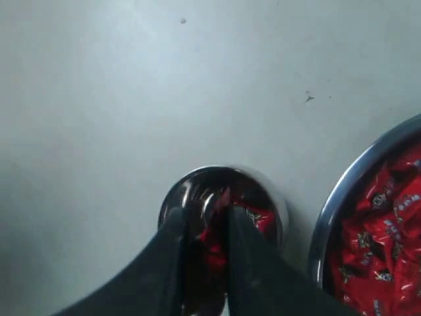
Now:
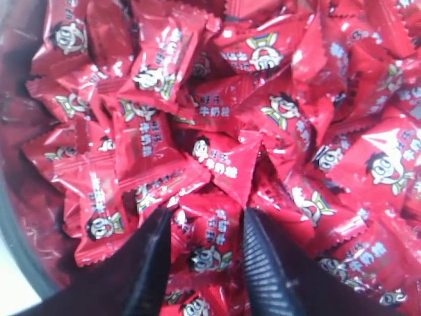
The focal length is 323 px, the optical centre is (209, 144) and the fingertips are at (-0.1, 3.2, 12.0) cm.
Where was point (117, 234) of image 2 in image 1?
out of view
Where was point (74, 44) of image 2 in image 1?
[380, 205]
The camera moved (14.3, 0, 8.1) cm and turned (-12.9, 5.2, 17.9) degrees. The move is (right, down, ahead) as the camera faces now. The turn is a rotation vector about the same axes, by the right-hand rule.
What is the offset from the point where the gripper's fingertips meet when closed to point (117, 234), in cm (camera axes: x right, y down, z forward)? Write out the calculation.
Match in image 1: out of view, so can't triangulate
Depth ≈ 13.5 cm
Right of the camera = (x − centre x) × depth / focal length = (117 − 209) × 13.5 / 323 = -3.8 cm
Down from the camera = (y − centre y) × depth / focal length = (234 − 144) × 13.5 / 323 = 3.8 cm
From the fingertips = (right, down, depth) − fingertips = (-3.8, 3.8, 13.5) − (-0.1, 3.2, 12.0) = (-3.7, 0.6, 1.5) cm
Between the fingers? maybe
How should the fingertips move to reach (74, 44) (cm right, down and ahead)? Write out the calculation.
Match in image 1: (380, 205)
Lens distortion: small
With the camera's turn undone = (380, 205) rotated by (12.9, -5.2, -17.9) degrees = (343, 83)
Parallax in x = 343 − 74 = 269 px
Pixels from centre = 343 − 209 = 134 px
Depth = (focal length × move right − pixels from centre × move ahead) / parallax = (323 × 14.3 − 134 × 8.1) / 269 = (4618.9 − 1085.4) / 269 = 3533.5 / 269 = 13.1 cm
Right of the camera = (x − centre x) × depth / focal length = (74 − 209) × 13.1 / 323 = -5.5 cm
Down from the camera = (y − centre y) × depth / focal length = (44 − 144) × 13.1 / 323 = -4.1 cm
From the fingertips = (right, down, depth) − fingertips = (-5.5, -4.1, 13.1) − (-0.1, 3.2, 12.0) = (-5.4, -7.3, 1.1) cm
Between the fingers? no
